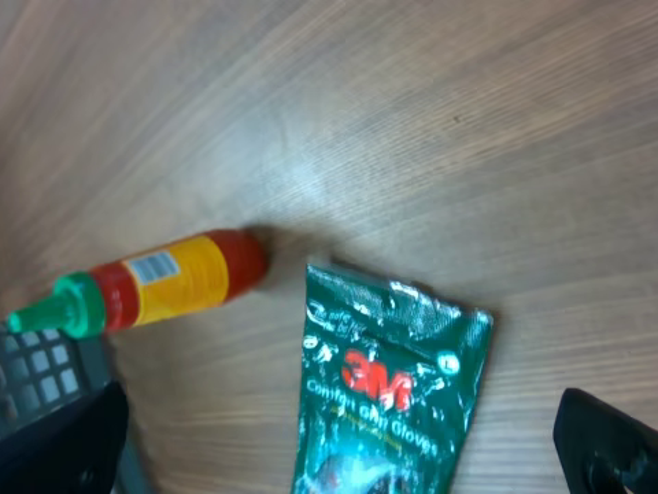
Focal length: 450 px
Determine if the end effector, advanced 5 in along its pointing direction, would still be short of the packet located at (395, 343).
yes

How far left or right should I steer the arm to line up with the packet in inches?
right: 1.4 in

